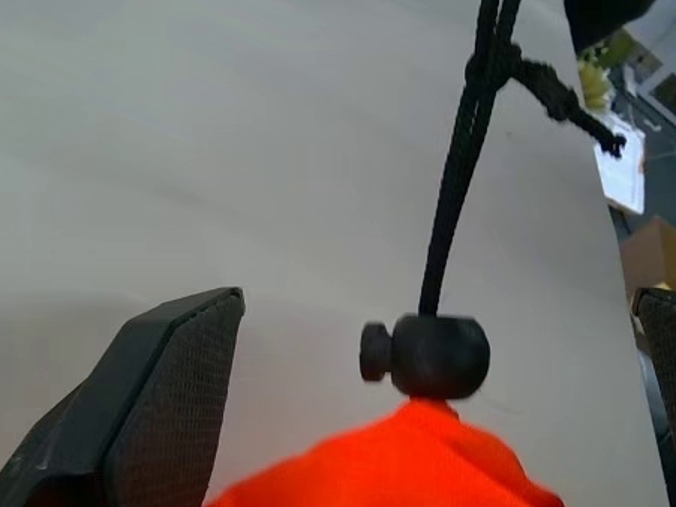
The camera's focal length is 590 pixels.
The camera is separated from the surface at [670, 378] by 0.09m.
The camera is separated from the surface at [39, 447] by 0.06m.
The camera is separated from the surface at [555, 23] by 0.35m.
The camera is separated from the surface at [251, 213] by 0.17m.
